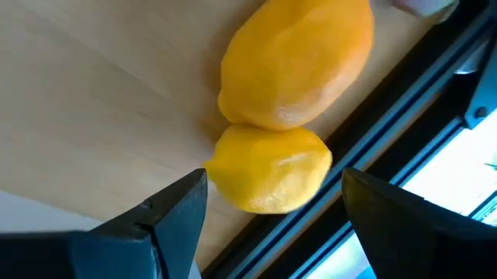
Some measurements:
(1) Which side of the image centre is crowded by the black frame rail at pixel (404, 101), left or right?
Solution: Right
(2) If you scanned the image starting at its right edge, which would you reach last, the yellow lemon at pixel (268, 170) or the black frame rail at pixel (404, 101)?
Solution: The yellow lemon
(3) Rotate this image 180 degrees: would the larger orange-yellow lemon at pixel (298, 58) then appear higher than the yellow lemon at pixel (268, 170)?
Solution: No
